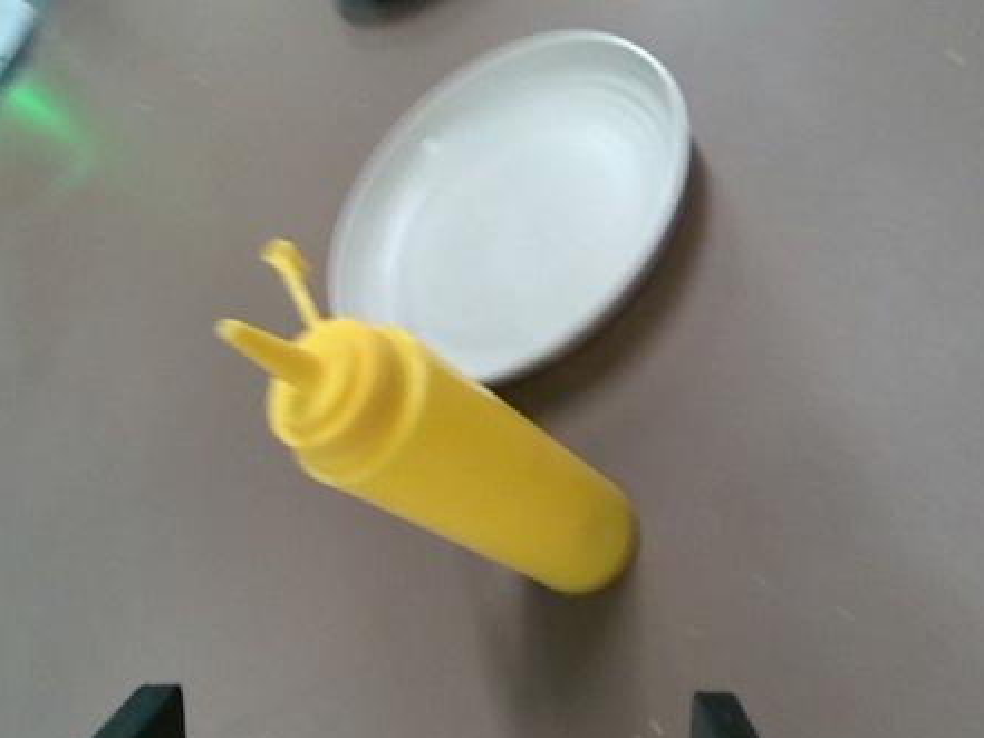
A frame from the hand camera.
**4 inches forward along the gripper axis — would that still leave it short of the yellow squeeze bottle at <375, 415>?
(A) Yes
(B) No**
B

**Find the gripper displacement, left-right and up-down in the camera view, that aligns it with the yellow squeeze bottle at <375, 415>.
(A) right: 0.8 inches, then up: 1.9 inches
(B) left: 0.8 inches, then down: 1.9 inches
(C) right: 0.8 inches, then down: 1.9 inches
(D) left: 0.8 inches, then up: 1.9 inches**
D

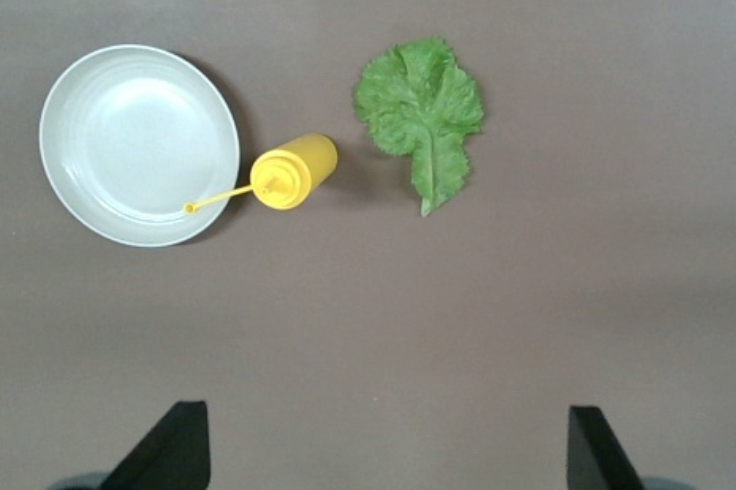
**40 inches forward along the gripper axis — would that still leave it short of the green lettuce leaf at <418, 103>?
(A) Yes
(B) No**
B

